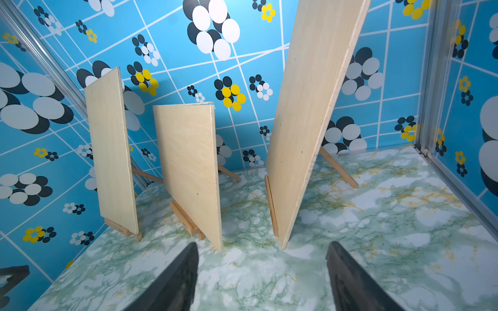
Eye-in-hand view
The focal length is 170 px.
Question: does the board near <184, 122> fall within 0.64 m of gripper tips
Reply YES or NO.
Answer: YES

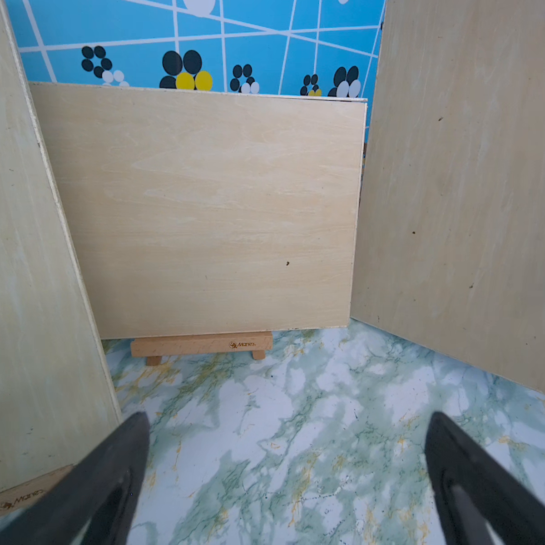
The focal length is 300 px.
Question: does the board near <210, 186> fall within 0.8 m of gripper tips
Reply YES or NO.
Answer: YES

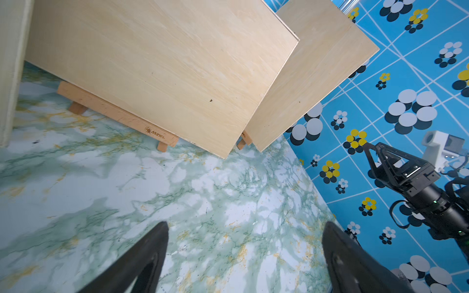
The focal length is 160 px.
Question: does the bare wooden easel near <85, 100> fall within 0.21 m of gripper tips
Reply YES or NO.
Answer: NO

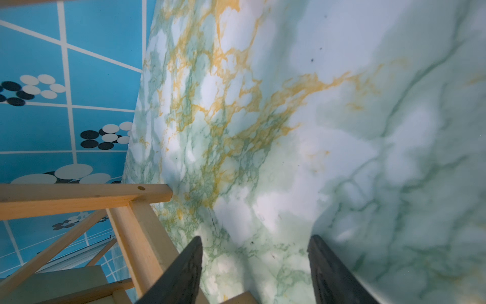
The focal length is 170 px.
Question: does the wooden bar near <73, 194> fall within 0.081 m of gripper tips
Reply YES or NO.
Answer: NO

